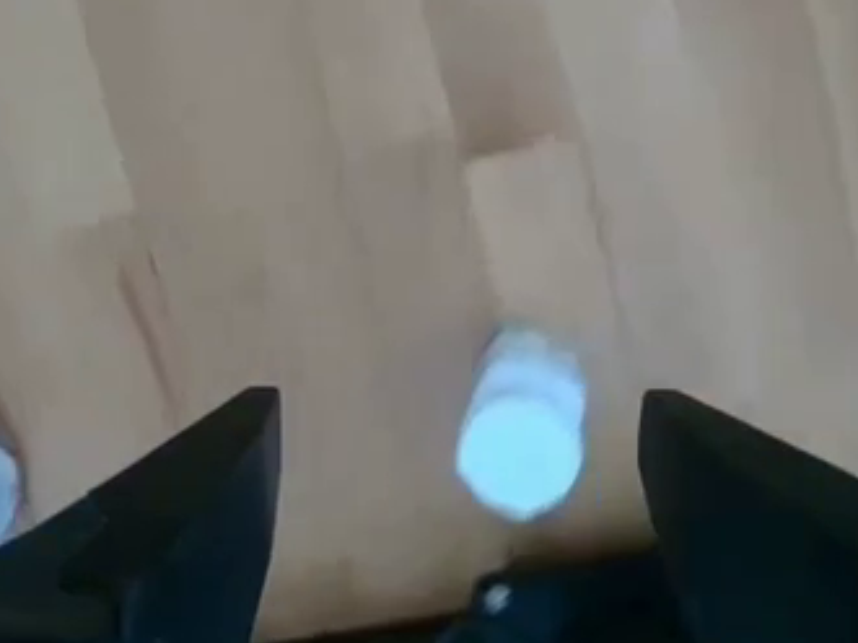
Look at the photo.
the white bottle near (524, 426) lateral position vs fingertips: 1.3 inches to the right.
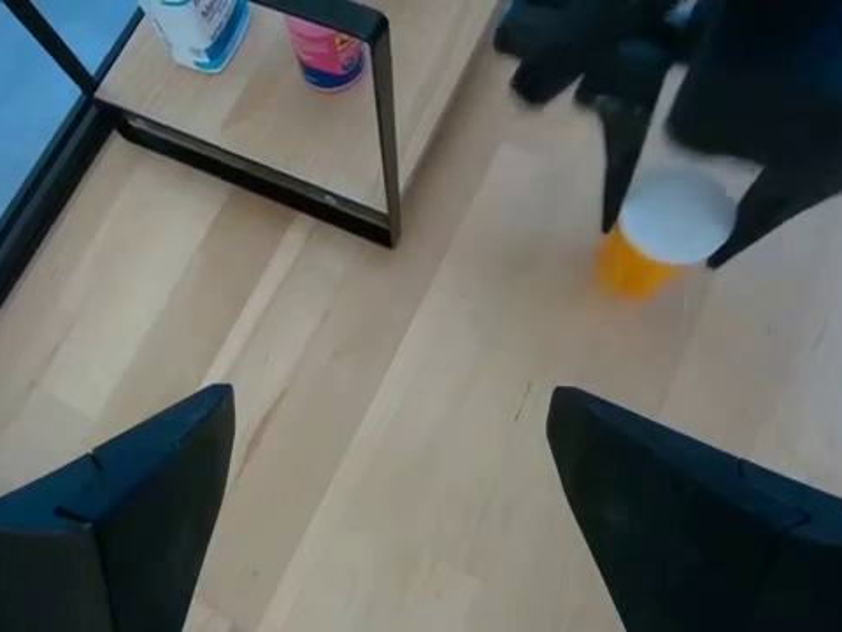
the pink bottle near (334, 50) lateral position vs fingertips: 0.5 inches to the left.
